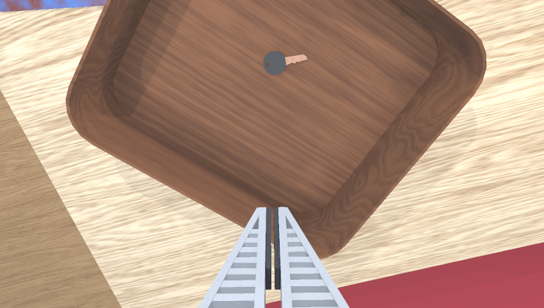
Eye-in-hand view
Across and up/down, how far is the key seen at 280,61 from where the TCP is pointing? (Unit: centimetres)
0.9 cm to the right, 0.7 cm up
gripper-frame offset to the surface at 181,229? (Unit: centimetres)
10.7 cm to the left, 19.2 cm down, 26.7 cm forward
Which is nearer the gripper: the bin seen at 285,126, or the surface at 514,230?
The bin seen at 285,126
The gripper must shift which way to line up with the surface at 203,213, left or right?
Left
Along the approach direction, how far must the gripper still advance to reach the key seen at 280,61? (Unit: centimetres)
26.4 cm
